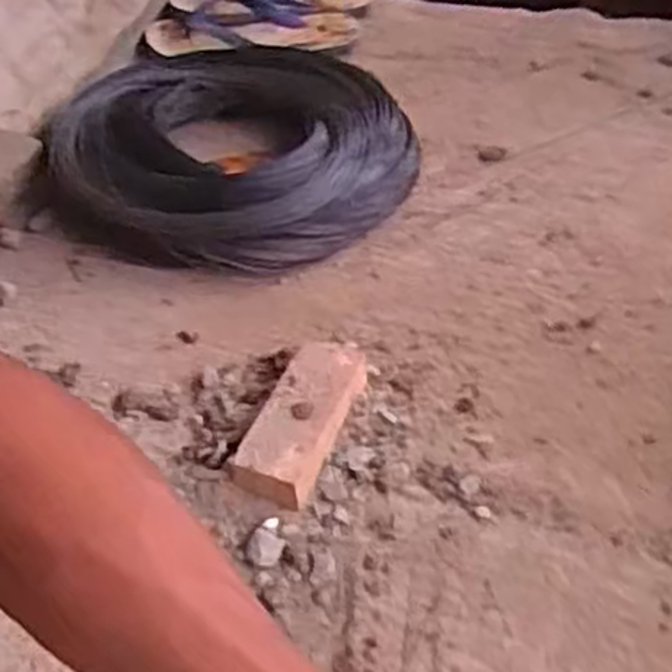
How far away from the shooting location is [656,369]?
794mm

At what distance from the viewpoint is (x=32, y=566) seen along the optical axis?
315 millimetres

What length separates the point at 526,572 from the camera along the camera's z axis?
2.209ft

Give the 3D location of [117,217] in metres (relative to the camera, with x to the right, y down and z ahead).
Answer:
(-0.194, -0.105, 0.841)

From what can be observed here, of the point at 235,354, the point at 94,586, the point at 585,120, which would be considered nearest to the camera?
the point at 94,586

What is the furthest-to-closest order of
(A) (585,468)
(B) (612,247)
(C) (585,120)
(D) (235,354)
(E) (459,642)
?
(C) (585,120) > (B) (612,247) > (D) (235,354) > (A) (585,468) > (E) (459,642)

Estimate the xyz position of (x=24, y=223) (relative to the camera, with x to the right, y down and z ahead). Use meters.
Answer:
(-0.298, -0.107, 0.902)

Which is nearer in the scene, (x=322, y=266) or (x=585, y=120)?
(x=322, y=266)

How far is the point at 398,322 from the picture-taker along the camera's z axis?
32.79 inches

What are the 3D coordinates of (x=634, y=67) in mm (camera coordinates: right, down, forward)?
(336, -302, 1083)

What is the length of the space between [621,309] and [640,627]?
291mm

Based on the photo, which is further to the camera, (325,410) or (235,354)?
(235,354)

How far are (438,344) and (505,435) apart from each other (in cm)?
10.7

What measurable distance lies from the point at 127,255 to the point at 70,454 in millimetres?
575

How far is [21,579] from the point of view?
1.049ft

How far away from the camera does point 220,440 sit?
73.6 centimetres

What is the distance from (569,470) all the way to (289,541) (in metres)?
0.213

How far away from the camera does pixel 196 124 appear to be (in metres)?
0.971

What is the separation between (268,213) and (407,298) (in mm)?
146

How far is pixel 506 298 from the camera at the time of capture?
849 mm

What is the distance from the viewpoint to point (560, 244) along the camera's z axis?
0.905 metres

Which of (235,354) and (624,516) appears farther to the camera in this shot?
(235,354)

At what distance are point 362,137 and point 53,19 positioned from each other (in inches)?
13.65
